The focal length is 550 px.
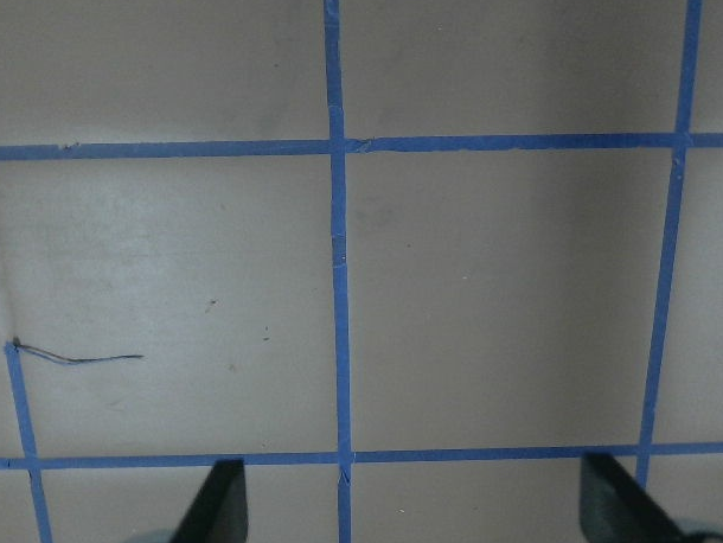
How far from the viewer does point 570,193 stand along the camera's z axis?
1.276 ft

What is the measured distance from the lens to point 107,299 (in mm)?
407

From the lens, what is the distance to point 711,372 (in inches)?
16.66

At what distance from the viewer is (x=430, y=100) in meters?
0.373

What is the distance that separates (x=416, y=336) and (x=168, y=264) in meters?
0.189

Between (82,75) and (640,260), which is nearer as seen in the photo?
(82,75)

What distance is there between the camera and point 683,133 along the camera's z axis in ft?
1.243

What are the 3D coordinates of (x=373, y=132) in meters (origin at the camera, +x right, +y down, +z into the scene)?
(0.009, -0.096, 0.378)

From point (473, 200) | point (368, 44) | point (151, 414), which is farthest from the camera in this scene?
point (151, 414)

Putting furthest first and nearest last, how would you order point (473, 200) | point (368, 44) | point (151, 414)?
point (151, 414), point (473, 200), point (368, 44)

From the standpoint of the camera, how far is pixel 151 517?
453 mm

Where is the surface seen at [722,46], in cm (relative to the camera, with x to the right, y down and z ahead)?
(24.3, -15.1, 36.5)

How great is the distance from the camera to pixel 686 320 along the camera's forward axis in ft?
1.353

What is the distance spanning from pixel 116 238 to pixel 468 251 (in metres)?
0.253

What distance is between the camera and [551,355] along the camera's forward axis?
419mm

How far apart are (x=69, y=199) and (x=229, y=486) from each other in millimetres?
328

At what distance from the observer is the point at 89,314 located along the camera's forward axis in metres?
0.410

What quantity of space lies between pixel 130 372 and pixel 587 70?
0.394 m

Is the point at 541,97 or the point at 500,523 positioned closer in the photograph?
the point at 541,97

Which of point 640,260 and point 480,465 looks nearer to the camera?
point 640,260

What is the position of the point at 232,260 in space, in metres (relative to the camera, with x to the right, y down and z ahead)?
(-0.093, -0.008, 0.400)

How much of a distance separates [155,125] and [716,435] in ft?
1.598

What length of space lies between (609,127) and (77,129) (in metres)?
0.365
